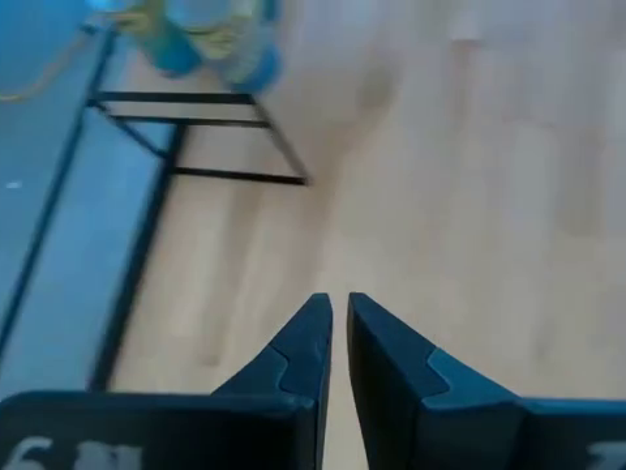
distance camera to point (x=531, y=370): 41.7 centimeters
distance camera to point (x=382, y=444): 7.6 centimeters
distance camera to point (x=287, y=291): 50.7 centimeters
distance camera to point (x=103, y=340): 53.5 centimeters
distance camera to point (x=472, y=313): 44.6 centimeters
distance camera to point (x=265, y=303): 50.9 centimeters
